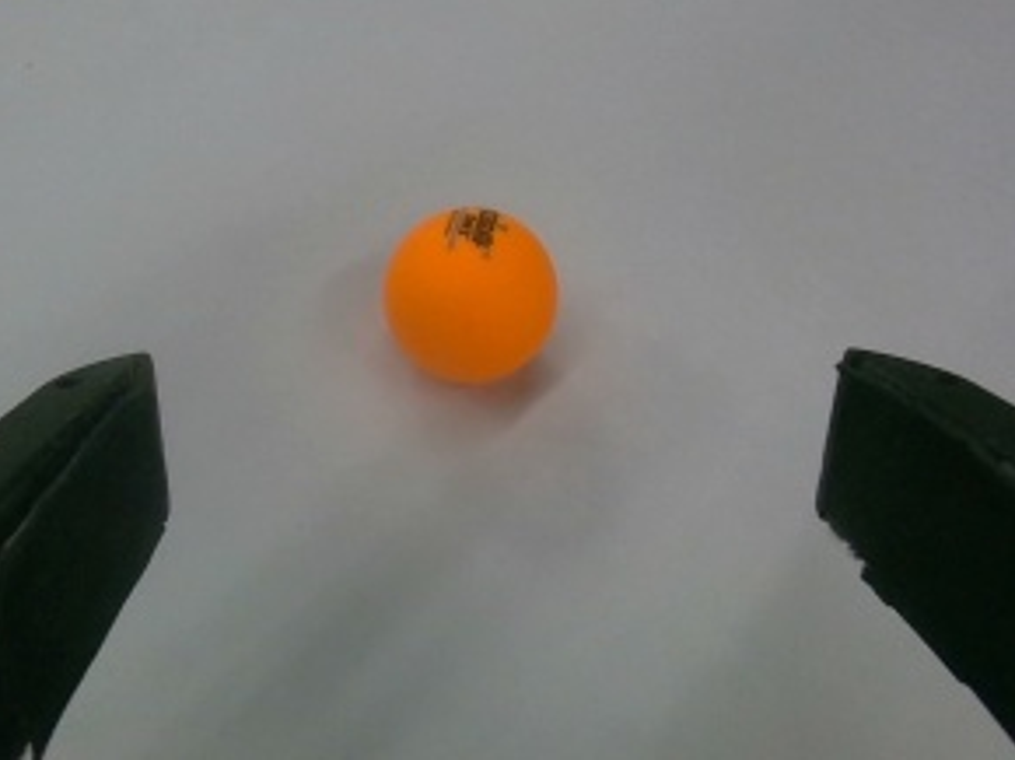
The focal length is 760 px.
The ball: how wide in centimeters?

About 3.7cm.

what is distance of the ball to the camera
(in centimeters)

About 15.8cm.

